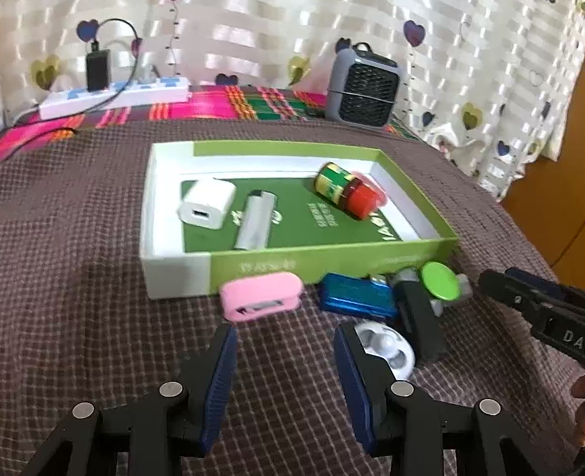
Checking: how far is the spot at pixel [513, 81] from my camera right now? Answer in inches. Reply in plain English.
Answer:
About 21.6 inches.
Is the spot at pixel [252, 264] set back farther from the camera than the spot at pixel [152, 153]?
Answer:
No.
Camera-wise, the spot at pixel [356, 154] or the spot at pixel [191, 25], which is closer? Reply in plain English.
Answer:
It's the spot at pixel [356, 154].
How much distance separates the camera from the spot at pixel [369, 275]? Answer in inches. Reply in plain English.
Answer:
Close to 8.5 inches.
